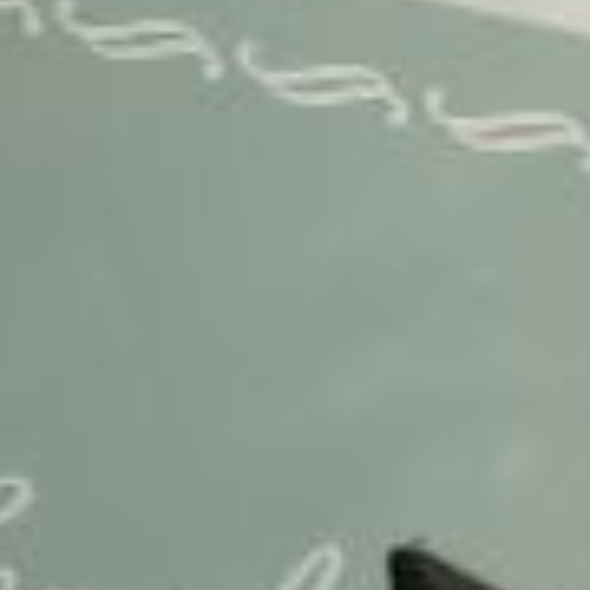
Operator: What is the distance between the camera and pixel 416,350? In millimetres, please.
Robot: The depth is 297 millimetres.
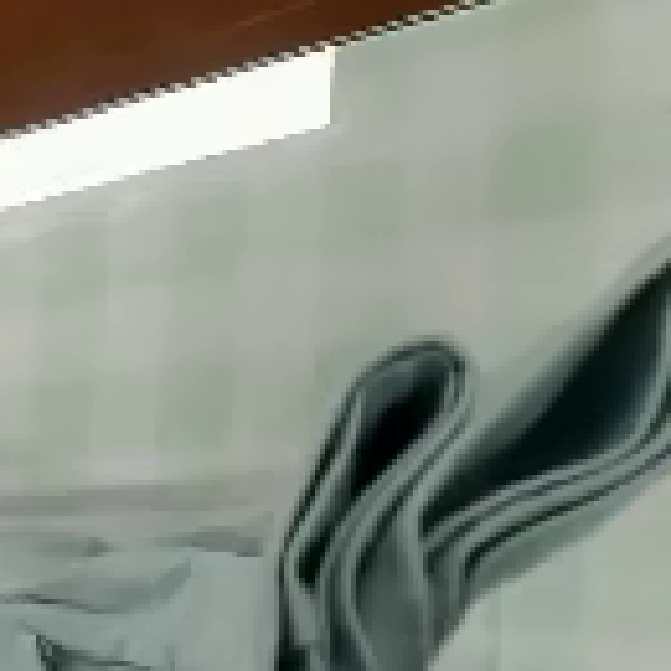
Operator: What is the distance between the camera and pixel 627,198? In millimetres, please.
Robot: The depth is 425 millimetres.
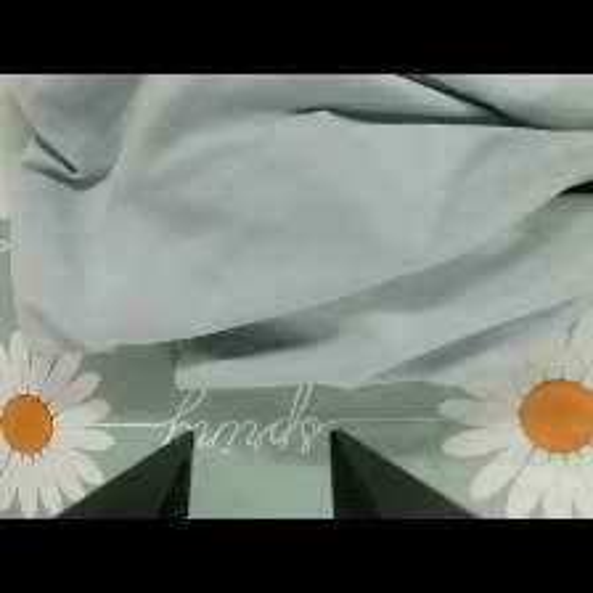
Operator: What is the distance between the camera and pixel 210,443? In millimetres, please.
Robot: The depth is 366 millimetres.
